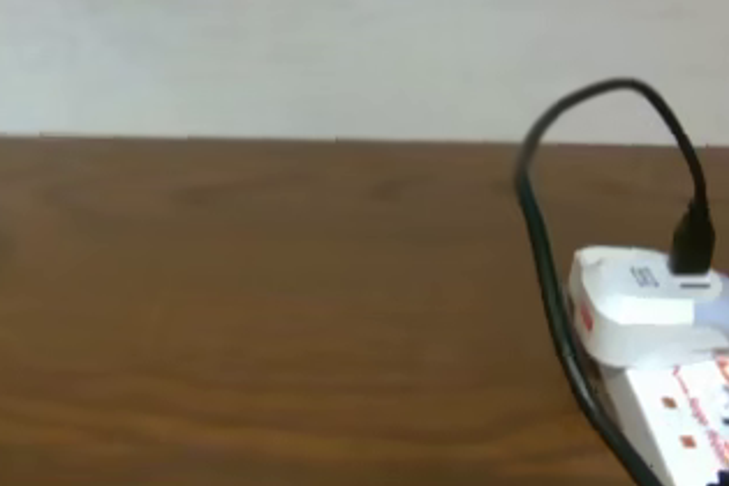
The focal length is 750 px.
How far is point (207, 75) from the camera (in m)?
0.60
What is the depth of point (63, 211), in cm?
52.1
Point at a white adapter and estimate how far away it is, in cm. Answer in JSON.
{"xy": [656, 320], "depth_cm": 32.6}
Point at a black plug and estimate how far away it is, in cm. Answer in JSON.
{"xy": [693, 244], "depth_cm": 33.1}
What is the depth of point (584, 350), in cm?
37.5
